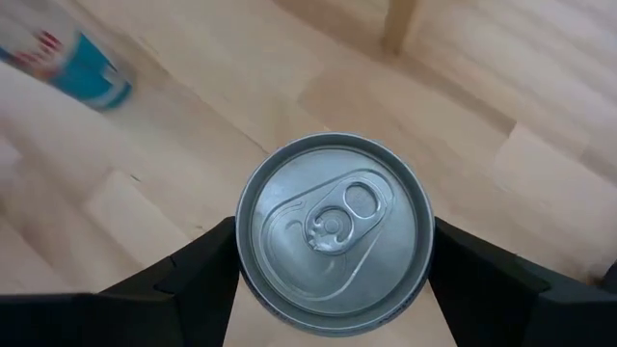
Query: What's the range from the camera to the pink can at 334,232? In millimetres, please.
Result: 91 mm
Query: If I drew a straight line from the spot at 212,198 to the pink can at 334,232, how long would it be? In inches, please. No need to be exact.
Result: 7 in
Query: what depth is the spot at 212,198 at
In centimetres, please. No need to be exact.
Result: 25 cm
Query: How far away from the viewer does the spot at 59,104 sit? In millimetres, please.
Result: 280 mm
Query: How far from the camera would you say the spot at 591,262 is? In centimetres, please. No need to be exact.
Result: 21 cm
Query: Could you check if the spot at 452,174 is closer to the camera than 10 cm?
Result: no
